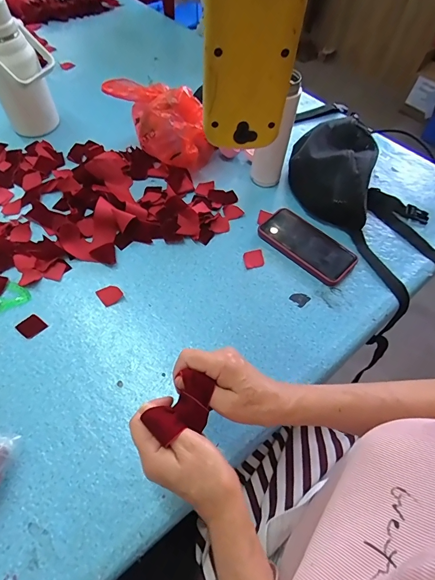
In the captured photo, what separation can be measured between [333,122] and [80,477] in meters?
0.747

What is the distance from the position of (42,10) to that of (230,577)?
140.4 cm

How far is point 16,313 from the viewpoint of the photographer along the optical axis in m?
0.511

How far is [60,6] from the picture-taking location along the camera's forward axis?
3.361 ft

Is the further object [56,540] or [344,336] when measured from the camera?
[344,336]

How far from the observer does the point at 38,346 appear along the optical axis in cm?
48.4

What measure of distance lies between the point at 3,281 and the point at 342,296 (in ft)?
1.768

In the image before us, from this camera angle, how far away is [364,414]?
1.201 ft

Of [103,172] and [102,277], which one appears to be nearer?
[102,277]

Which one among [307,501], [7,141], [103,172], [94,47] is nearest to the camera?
[307,501]

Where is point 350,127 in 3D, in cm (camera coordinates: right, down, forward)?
(25.2, -30.9, 67.0)

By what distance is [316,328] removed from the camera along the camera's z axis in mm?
522

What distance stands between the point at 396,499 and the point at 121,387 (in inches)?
13.06

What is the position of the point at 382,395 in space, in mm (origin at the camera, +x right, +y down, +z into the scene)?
(178, 115, 383)

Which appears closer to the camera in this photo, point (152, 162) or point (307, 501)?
point (307, 501)

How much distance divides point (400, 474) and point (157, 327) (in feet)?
1.120

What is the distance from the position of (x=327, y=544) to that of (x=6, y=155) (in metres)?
0.815

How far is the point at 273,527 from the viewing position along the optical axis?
40.0cm

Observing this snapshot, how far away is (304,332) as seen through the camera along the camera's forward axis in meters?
0.517

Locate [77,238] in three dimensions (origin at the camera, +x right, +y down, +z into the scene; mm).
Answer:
(-242, -88, 586)

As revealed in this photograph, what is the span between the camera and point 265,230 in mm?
601

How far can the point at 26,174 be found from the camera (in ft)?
2.170

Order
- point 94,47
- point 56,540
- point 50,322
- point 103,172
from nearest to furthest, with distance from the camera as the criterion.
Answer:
point 56,540
point 50,322
point 103,172
point 94,47
